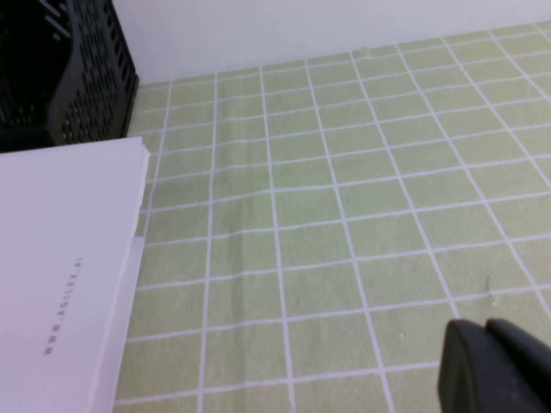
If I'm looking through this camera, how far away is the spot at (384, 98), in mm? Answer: 459 mm
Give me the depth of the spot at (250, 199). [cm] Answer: 38.0 cm
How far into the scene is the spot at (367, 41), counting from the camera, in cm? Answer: 53.2 cm
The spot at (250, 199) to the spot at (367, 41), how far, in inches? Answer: 9.9 in
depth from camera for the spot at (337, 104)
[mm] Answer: 460 mm
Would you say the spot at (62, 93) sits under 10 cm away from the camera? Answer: No
